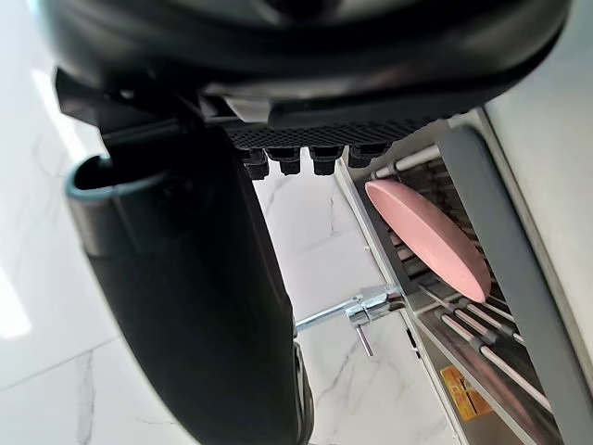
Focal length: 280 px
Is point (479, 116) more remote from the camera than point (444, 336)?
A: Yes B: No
B: No
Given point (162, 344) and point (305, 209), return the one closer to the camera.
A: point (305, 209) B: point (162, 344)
B: point (162, 344)
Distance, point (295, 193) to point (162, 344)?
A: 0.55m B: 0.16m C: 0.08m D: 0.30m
A: 0.55m
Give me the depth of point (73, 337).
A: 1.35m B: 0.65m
B: 0.65m
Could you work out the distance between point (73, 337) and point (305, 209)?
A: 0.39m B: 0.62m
B: 0.62m
